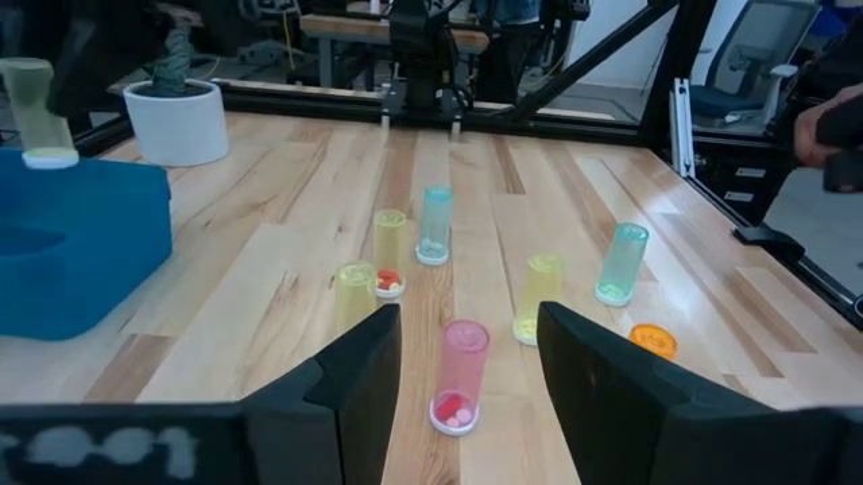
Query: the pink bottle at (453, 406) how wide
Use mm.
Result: Roughly 20 mm.
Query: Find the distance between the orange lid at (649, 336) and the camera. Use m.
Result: Approximately 0.220 m.
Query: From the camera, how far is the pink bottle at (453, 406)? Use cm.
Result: It's roughly 22.8 cm from the lens.
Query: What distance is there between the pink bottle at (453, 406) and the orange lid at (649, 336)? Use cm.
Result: 10.6 cm or so.
